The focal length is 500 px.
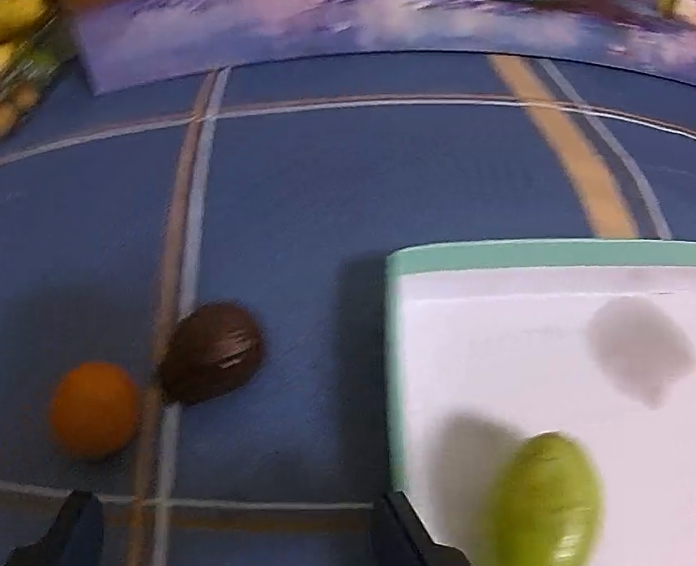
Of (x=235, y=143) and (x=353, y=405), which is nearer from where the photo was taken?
(x=353, y=405)

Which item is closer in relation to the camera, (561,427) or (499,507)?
(499,507)

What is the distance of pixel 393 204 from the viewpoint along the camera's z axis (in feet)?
0.753

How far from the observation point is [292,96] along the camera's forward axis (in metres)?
0.293

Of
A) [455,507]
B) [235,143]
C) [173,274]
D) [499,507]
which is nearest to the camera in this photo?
[499,507]

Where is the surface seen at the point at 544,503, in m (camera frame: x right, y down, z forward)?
(0.057, 0.056, 0.119)

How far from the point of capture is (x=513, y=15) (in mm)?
309

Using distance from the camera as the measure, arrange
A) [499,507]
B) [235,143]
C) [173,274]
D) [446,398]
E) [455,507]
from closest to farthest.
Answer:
[499,507], [455,507], [446,398], [173,274], [235,143]

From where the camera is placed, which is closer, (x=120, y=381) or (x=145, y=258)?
(x=120, y=381)

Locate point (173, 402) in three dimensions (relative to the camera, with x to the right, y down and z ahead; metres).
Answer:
(-0.062, 0.042, 0.166)

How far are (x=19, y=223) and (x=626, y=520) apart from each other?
1.080ft

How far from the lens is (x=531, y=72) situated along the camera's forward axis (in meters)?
0.313

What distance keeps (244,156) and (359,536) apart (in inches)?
7.64

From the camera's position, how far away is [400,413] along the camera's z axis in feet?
0.468

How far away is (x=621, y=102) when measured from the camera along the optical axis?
0.296m

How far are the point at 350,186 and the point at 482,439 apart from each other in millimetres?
132

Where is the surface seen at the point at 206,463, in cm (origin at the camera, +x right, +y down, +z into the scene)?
(-4.9, 6.3, 16.1)

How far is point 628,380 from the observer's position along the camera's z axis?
0.578ft

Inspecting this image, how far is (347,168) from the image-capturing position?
246mm

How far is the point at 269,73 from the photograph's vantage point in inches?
12.42

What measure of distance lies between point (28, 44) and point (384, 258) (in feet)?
1.069

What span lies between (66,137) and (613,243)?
32.5 cm

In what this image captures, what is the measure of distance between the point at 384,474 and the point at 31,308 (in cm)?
17.9
